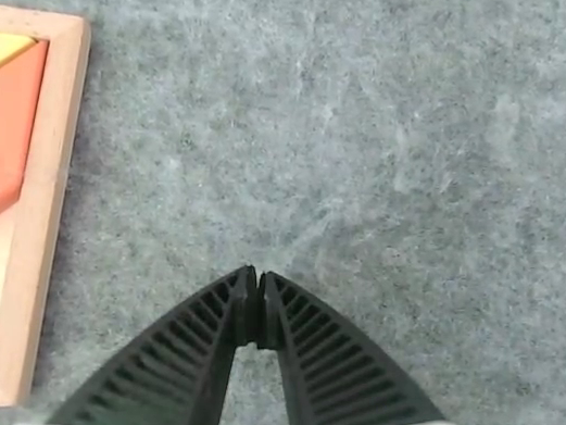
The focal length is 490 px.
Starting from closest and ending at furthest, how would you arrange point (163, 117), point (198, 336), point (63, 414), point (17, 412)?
point (63, 414) < point (198, 336) < point (17, 412) < point (163, 117)

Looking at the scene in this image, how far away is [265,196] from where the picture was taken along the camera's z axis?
17.2 centimetres

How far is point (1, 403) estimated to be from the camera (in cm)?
14.2

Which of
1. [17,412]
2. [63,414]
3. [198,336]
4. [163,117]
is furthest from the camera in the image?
[163,117]

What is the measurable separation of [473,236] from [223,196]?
9.1 centimetres

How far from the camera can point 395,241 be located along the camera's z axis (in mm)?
175

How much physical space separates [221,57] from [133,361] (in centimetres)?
12.0

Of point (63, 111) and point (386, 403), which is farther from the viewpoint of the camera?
point (63, 111)

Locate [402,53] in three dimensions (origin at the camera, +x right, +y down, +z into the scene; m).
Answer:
(0.046, -0.061, 0.189)

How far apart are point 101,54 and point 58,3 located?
2.4 centimetres

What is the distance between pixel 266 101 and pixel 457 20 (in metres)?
0.085

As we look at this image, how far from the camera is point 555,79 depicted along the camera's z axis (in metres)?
0.195

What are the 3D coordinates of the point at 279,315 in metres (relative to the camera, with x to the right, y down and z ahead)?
(-0.001, 0.023, 0.112)

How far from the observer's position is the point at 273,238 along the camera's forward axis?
16.9 cm

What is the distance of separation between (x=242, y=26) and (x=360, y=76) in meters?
0.048

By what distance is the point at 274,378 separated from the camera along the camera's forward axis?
6.32 inches

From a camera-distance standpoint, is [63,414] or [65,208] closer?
[63,414]

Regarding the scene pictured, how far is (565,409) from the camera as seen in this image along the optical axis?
172 millimetres

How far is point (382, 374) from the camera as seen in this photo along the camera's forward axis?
0.092 m

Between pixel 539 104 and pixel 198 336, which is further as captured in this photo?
pixel 539 104

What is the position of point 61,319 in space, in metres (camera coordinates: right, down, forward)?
(-0.070, 0.033, 0.156)

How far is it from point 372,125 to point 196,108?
0.064 meters

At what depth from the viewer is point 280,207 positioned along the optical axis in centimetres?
17.2
